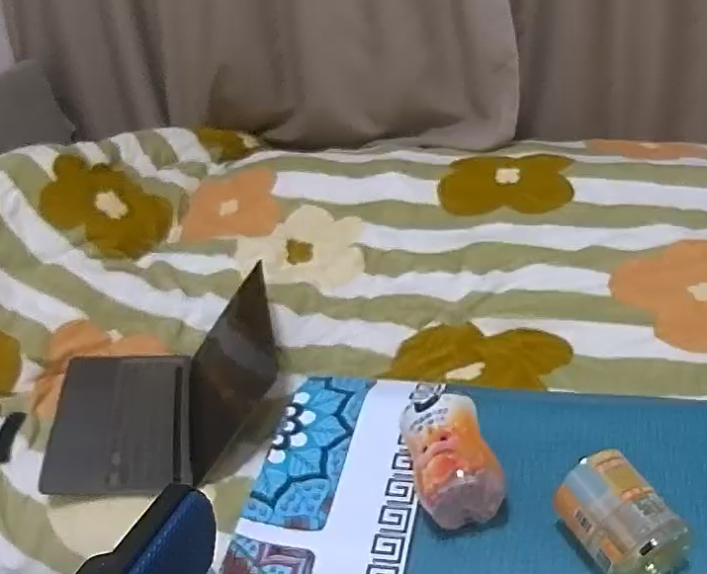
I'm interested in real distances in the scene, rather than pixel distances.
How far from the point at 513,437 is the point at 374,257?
63.4 centimetres

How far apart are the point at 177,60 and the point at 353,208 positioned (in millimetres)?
695

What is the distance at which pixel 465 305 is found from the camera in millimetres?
907

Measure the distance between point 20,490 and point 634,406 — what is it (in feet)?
2.53

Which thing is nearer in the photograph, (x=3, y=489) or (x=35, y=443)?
(x=3, y=489)

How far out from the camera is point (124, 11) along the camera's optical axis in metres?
1.37

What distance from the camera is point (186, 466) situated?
746mm

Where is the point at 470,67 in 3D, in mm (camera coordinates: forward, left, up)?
(1286, -245, 493)

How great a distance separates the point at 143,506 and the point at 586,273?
0.73 metres

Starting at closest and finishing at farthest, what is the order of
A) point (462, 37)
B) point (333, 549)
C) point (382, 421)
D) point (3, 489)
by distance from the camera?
point (333, 549), point (382, 421), point (3, 489), point (462, 37)

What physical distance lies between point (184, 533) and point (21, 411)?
36.04 inches

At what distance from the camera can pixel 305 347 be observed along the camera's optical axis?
891mm

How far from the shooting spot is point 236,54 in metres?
1.47

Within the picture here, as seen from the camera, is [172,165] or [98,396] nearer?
[98,396]

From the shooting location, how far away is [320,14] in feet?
4.37

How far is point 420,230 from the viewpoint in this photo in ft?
3.59

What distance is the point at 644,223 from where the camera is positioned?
981 mm

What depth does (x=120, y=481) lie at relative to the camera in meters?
0.71

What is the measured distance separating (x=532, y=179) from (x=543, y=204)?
0.282 ft

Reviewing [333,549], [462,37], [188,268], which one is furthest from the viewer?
[462,37]

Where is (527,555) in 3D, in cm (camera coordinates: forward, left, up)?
(36.6, -11.1, -18.0)

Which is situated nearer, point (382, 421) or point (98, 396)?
point (382, 421)

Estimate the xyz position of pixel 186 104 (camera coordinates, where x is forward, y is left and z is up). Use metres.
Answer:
(1.542, 0.459, 0.483)
